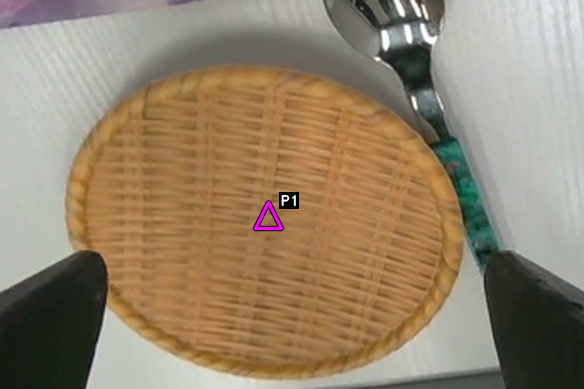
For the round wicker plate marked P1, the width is 17.6 cm.
